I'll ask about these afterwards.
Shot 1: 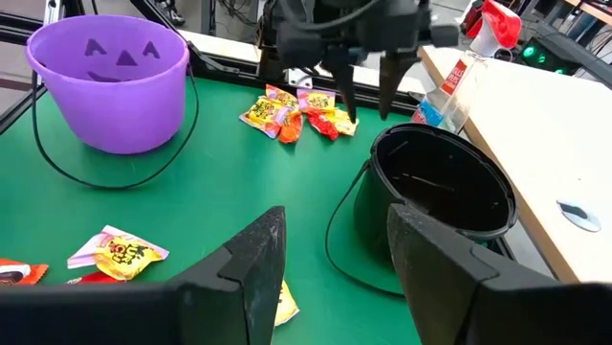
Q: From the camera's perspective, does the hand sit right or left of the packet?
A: right
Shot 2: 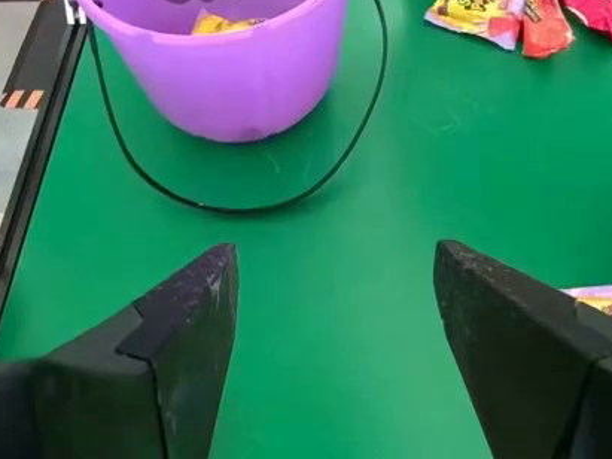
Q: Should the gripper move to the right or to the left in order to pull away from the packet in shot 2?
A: left
